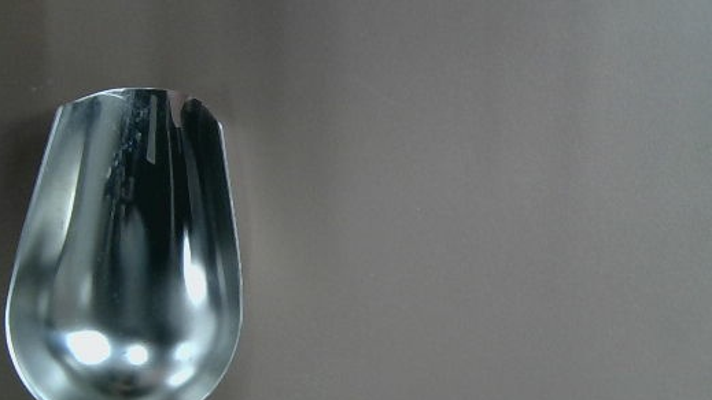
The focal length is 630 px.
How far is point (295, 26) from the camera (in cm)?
29.0
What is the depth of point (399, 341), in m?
0.32
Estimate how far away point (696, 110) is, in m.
0.31
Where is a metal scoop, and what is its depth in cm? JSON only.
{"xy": [122, 308], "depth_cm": 27.3}
